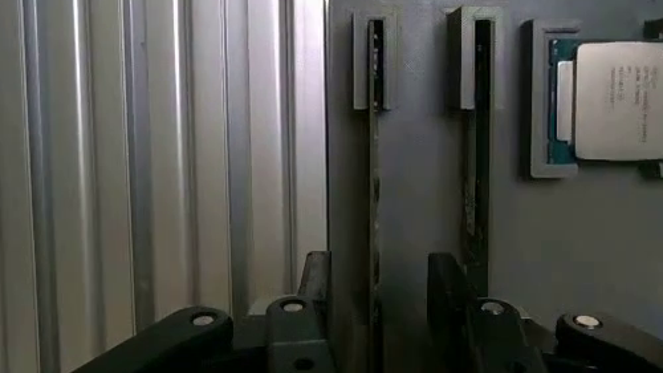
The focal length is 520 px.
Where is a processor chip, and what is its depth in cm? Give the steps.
Location: (618, 98)
Opposite edges: (626, 161), (629, 42)
Apparent size = √((629 - 626)² + (161 - 42)²) = 119 px
Real size ≈ 4.2 cm
Depth = focal length · real size / apparent size = 520 · 4.2 / 119 = 18.4 cm
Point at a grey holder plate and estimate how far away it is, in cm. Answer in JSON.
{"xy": [431, 194], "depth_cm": 20.1}
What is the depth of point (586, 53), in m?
0.183
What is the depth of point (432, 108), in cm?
19.9
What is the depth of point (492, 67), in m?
0.171
